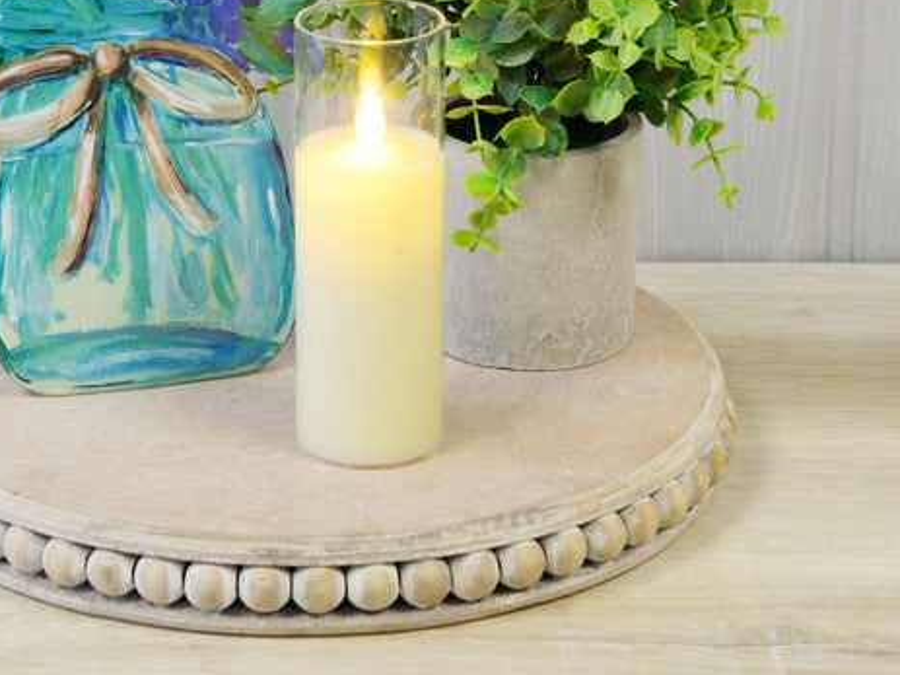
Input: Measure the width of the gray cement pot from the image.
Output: Approximately 3.0 inches.
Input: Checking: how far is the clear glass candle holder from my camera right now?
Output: 31.6 inches.
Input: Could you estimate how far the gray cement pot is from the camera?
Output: The depth is 34.5 inches.
